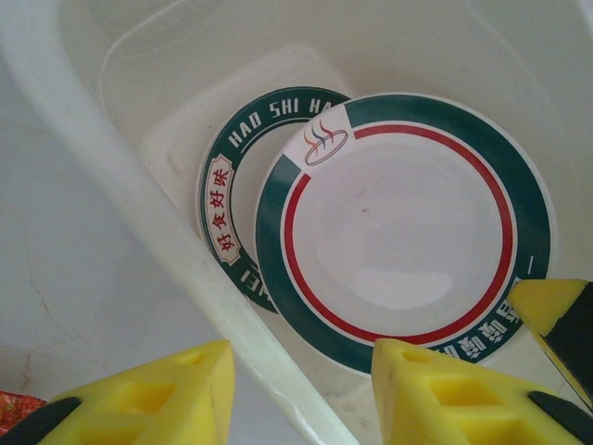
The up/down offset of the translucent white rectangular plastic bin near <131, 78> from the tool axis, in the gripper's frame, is 52 millimeters up.
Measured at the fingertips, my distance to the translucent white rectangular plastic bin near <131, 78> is 249 millimeters.
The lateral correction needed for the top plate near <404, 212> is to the right.
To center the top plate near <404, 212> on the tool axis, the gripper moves 69 millimeters right and 27 millimeters down.
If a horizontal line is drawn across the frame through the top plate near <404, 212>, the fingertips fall below it.
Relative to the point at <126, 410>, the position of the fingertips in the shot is higher.
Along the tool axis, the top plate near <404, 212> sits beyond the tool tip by 152 millimeters.
